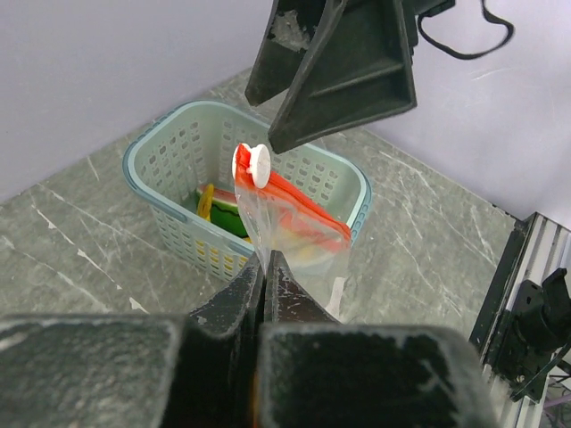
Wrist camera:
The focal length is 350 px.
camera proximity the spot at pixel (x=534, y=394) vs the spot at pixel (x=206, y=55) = spot at pixel (x=534, y=394)
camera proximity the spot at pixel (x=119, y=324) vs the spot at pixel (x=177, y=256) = spot at pixel (x=119, y=324)
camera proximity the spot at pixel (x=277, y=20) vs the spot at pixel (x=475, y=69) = spot at pixel (x=277, y=20)
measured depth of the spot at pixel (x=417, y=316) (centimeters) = 55.0
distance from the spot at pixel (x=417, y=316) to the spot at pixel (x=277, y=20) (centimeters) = 49.1
